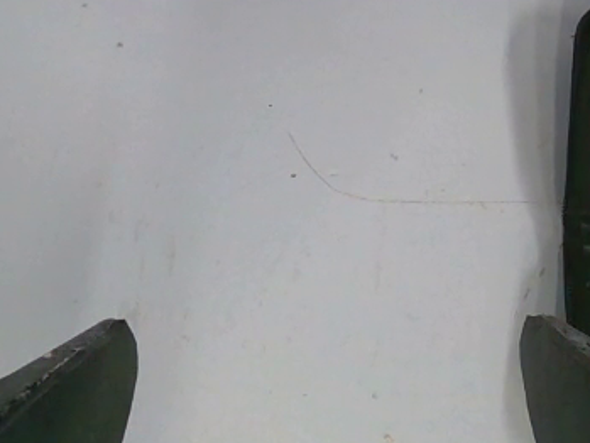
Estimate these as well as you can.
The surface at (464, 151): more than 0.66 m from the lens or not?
no
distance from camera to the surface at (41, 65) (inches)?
13.9 in
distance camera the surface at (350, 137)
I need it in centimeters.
33.2 cm
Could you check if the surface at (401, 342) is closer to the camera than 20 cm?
no
